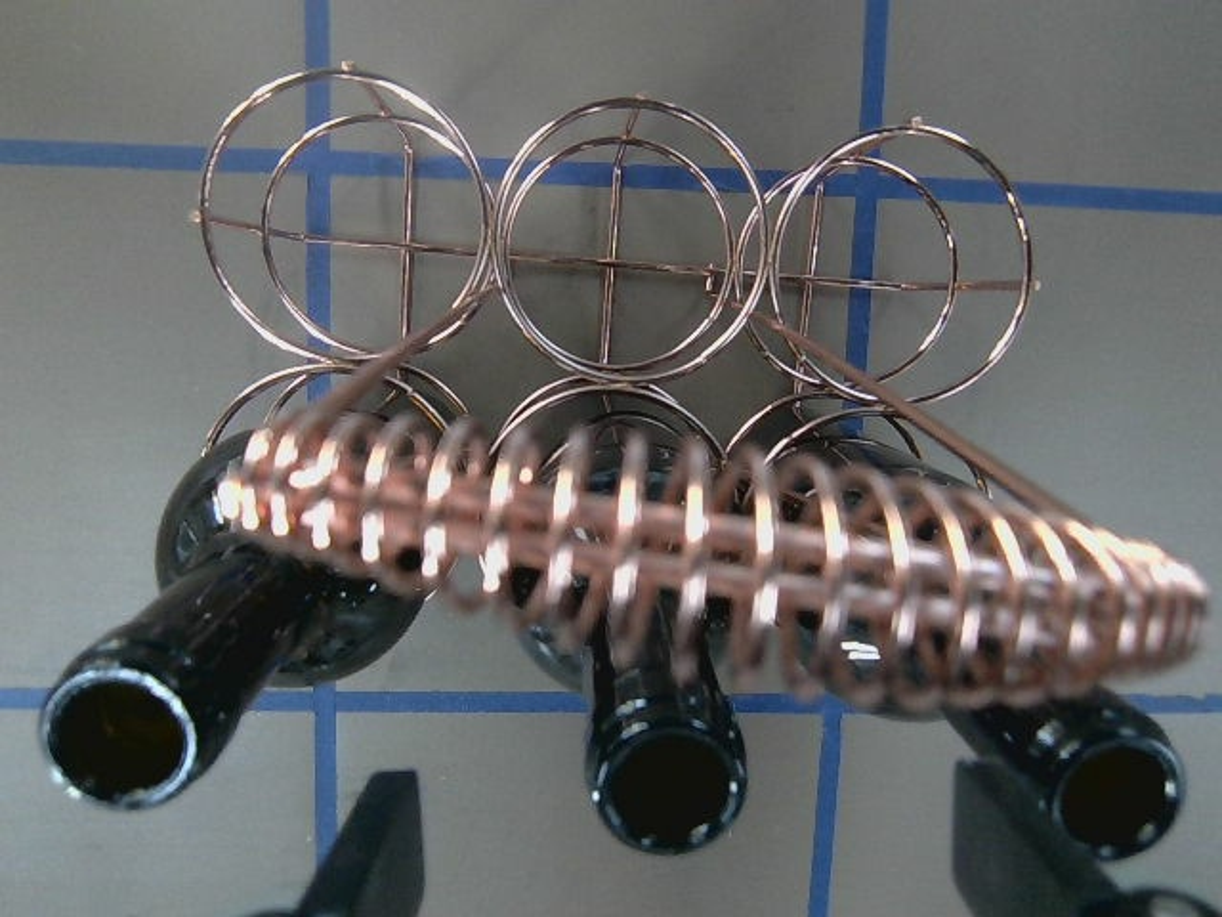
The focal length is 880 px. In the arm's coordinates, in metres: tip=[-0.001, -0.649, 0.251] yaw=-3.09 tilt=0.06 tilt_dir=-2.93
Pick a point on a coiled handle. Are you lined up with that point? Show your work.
Coiled handle: pixel (764, 553)
Where the gripper would land: (677, 770)
Offset right in the picture ~ 0.015 m
Offset up in the picture ~ 0.042 m
Picture right, in the arm's axes = (cos(yaw), sin(yaw)) = (cos(-3.09), sin(-3.09)) = (-0.999, -0.052)
Picture up, in the arm's axes = (-sin(yaw), cos(yaw)) = (0.052, -0.999)
Move = offset right * picture right + offset up * picture up = 0.015 * (-0.999, -0.052) + 0.042 * (0.052, -0.999) = (-0.013, -0.043) m
New position = tip + move = (-0.001, -0.649) + (-0.013, -0.043) = (-0.014, -0.692) m
Length of the move = sqrt((-0.013)**2 + (-0.043)**2) = 0.045 m
Lined up (within 0.02 m)? 0.045 >= 0.02, so no
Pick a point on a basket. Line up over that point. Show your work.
Basket: pixel (613, 239)
Where the gripper would land: (677, 770)
Offset right in the picture ~ 0.001 m
Offset up in the picture ~ 0.134 m
Picture right, in the arm's axes = (cos(yaw), sin(yaw)) = (cos(-3.09), sin(-3.09)) = (-0.999, -0.052)
Picture up, in the arm's axes = (-sin(yaw), cos(yaw)) = (0.052, -0.999)
Move = offset right * picture right + offset up * picture up = 0.001 * (-0.999, -0.052) + 0.134 * (0.052, -0.999) = (0.006, -0.134) m
New position = tip + move = (-0.001, -0.649) + (0.006, -0.134) = (0.005, -0.783) m
Length of the move = sqrt(0.006**2 + (-0.134)**2) = 0.134 m
Lined up to begin with (within 0.02 m)? 0.134 >= 0.02, so no
